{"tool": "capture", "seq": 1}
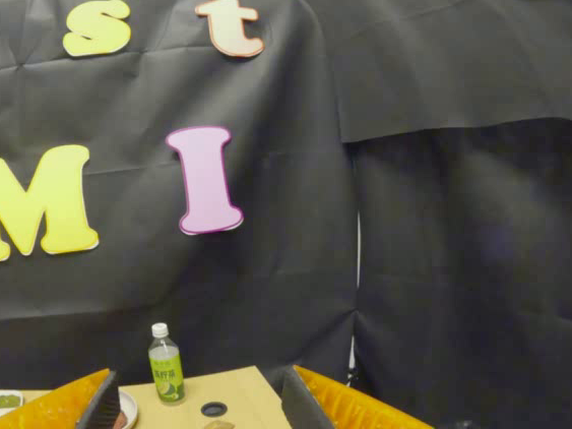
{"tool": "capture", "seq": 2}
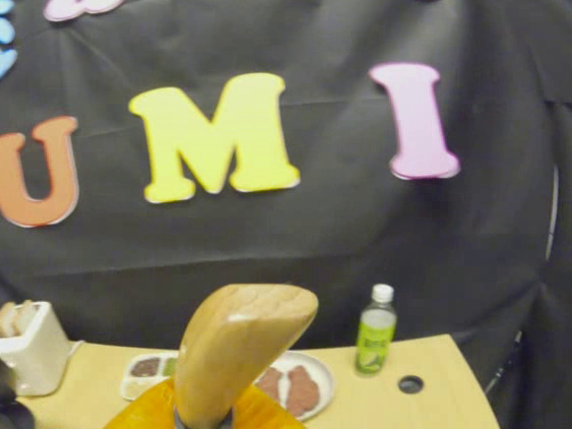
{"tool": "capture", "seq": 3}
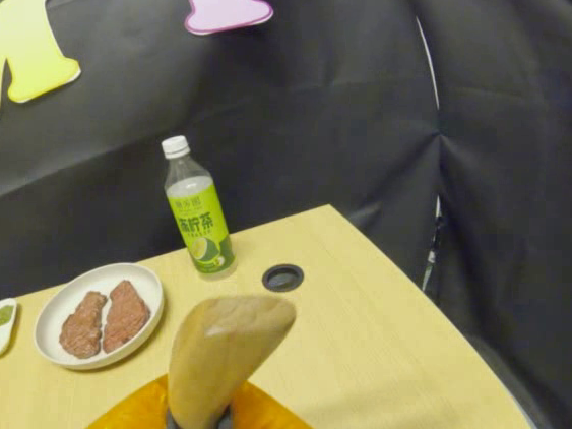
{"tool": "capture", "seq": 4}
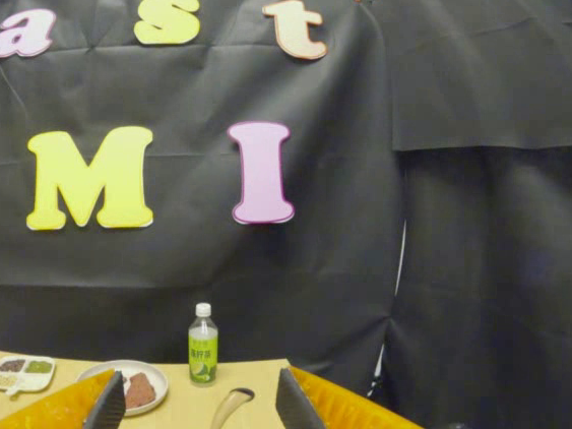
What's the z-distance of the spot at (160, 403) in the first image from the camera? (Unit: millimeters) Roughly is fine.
540 mm.
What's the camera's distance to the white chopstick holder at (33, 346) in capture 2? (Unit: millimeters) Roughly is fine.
419 mm.
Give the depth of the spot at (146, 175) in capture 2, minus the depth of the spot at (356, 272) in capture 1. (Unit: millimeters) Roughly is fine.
-385 mm.
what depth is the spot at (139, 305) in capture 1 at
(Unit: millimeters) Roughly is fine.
764 mm.
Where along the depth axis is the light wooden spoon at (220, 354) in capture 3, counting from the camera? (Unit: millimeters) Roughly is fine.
77 mm.
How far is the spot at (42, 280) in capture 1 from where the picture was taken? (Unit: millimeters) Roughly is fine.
640 mm.
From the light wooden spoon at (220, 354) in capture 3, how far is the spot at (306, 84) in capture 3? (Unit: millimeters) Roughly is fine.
680 mm.
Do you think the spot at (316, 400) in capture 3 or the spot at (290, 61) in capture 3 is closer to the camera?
The spot at (316, 400) in capture 3.
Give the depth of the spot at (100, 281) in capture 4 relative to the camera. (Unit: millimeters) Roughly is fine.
754 mm.
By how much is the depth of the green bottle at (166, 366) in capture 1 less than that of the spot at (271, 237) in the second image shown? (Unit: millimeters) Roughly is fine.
234 mm.
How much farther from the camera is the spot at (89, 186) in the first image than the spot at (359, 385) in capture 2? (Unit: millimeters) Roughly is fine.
187 mm.
